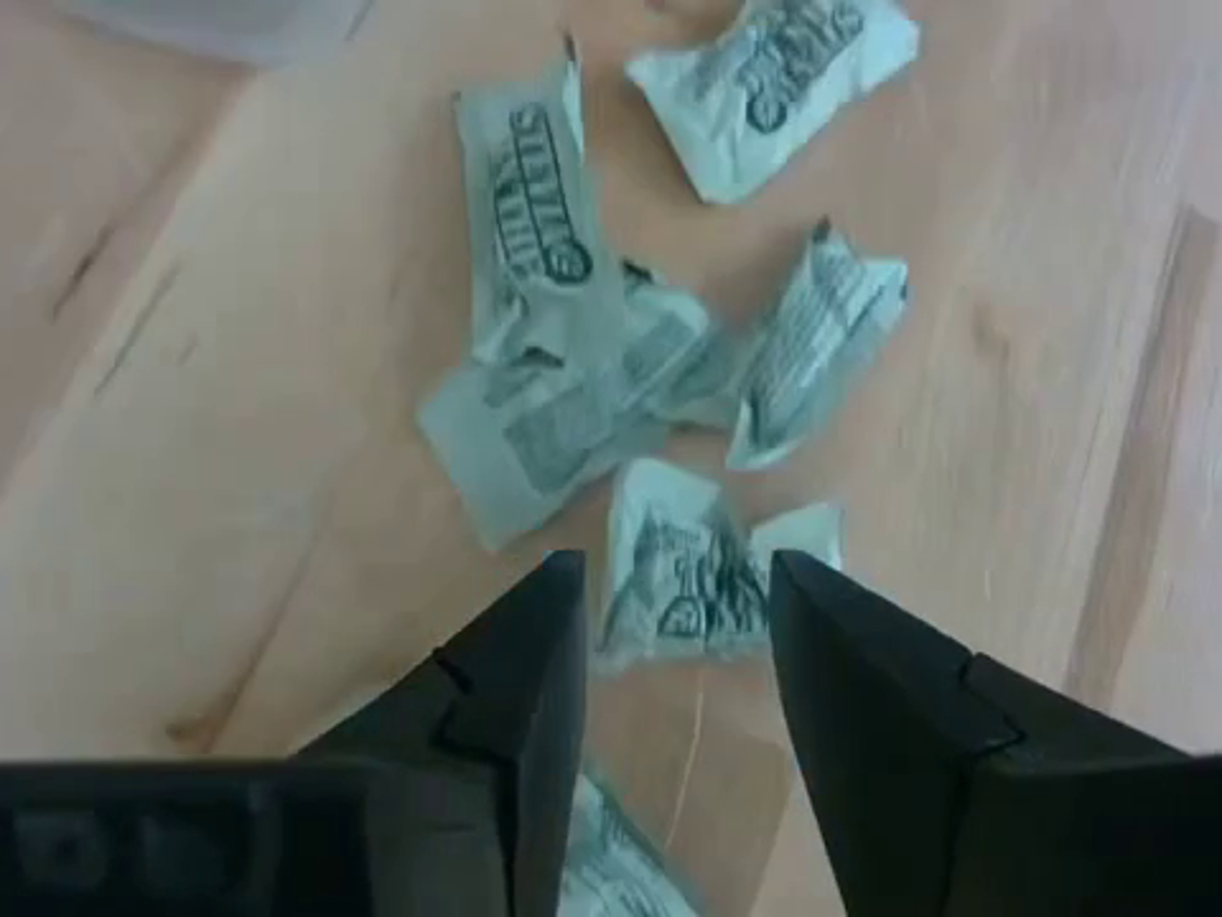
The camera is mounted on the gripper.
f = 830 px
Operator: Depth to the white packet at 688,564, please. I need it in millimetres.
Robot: Depth: 127 millimetres.
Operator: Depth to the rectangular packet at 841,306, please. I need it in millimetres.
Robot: Depth: 145 millimetres.
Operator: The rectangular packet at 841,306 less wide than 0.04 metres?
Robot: Yes.
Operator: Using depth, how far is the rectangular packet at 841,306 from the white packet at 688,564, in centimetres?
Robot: My estimate is 5.4 centimetres.
